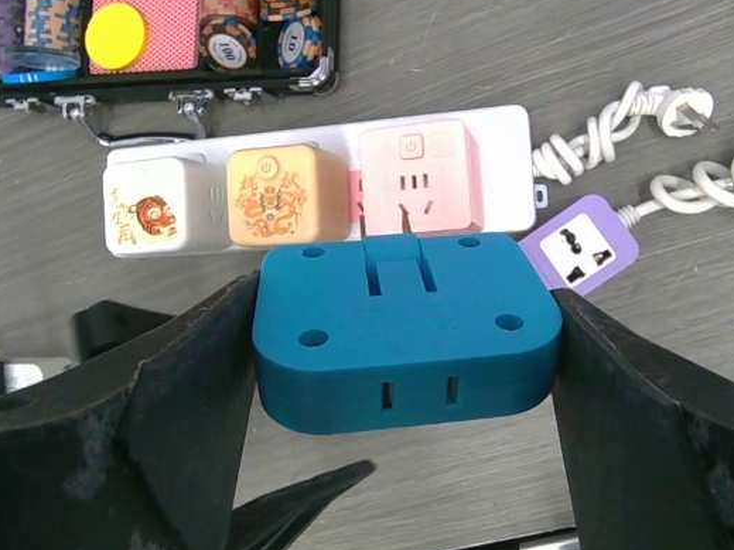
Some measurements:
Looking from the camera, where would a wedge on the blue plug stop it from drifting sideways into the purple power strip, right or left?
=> right
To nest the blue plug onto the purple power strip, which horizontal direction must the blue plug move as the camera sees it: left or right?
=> right
